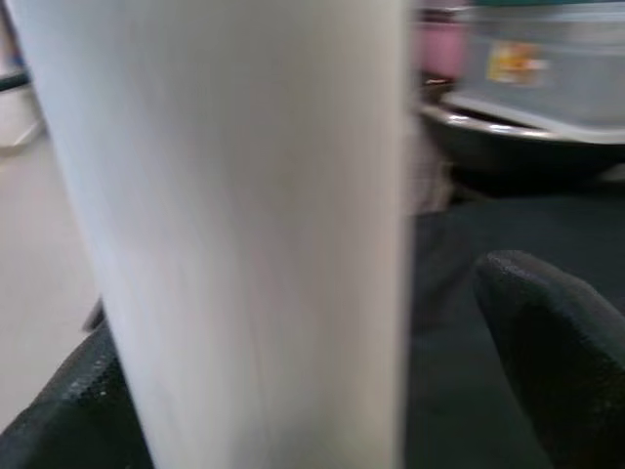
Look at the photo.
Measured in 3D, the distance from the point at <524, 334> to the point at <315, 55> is 6.4 centimetres.
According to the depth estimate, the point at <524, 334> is 7.5 centimetres from the camera.
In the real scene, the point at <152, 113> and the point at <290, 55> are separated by 1.7 centimetres, point to point.
